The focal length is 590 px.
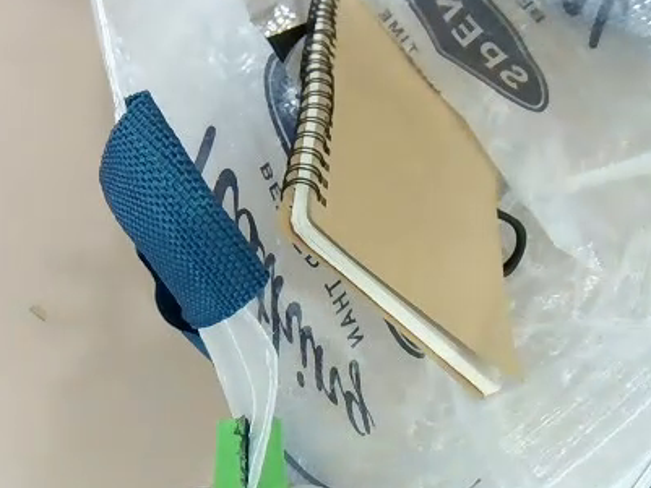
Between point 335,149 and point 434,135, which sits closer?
point 335,149

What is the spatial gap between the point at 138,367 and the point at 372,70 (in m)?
0.236

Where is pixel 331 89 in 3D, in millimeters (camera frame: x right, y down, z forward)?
(3, -62, 230)

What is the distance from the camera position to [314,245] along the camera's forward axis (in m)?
0.187

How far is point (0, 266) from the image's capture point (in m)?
0.347

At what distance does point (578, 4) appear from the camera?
21.8 cm

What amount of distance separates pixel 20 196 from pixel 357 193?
25.0 centimetres

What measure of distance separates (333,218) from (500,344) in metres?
0.115

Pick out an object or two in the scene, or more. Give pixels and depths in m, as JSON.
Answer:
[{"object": "tan spiral notebook", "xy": [408, 182], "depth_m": 0.248}]

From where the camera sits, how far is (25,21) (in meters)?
0.345

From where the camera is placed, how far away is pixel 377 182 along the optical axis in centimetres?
22.7

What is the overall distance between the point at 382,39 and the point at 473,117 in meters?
0.066

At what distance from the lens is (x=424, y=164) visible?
26.7 centimetres

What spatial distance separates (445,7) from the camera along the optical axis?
0.269 meters

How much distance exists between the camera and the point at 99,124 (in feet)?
1.167

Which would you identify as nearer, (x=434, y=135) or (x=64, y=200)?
(x=434, y=135)

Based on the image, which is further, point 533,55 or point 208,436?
point 208,436

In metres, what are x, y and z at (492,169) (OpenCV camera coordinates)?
(0.099, -0.045, 0.336)
